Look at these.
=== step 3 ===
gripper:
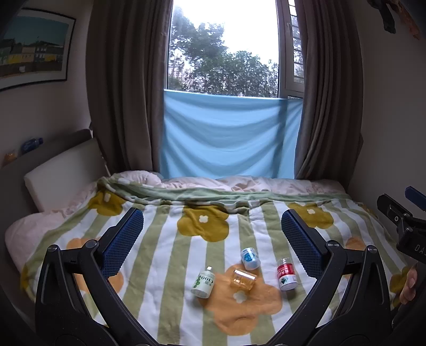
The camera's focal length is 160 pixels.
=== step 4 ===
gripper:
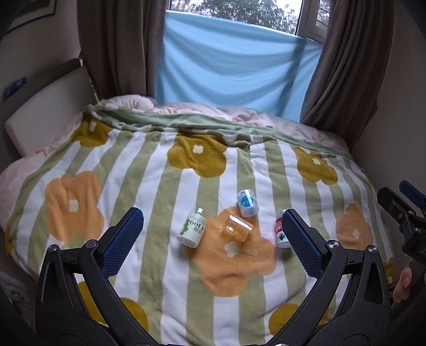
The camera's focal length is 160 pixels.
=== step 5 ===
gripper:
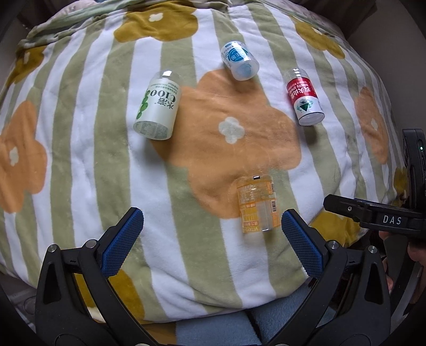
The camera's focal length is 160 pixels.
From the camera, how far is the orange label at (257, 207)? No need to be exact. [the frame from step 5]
Approximately 8 inches
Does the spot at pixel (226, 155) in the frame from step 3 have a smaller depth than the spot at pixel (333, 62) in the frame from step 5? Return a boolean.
False
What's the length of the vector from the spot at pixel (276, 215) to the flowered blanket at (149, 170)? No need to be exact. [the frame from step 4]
Approximately 19 inches
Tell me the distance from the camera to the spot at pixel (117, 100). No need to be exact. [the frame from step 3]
Approximately 35 inches
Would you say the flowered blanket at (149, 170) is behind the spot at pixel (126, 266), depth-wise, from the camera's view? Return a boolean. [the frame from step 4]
True
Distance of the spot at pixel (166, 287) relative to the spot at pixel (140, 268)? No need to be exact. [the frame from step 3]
Approximately 5 inches
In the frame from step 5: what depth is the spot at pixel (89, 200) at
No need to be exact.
Approximately 9 inches
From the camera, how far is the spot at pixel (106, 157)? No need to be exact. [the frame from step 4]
Approximately 22 inches
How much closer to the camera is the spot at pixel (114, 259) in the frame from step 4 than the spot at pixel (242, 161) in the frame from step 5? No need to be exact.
8 inches
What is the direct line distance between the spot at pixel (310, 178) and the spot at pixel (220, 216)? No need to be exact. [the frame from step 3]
Approximately 33 inches
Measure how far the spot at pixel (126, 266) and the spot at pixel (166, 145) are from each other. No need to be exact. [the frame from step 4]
Approximately 20 inches
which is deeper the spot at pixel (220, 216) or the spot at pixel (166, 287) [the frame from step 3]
The spot at pixel (220, 216)
